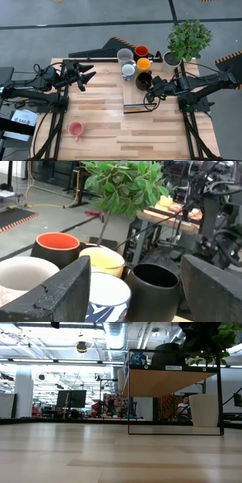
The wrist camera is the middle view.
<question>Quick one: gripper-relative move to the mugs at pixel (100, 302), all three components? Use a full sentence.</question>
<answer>In the end effector's own frame, reaching the mugs at pixel (100, 302) takes a move of 0.031 m to the left, 0.143 m down and 0.152 m forward.</answer>
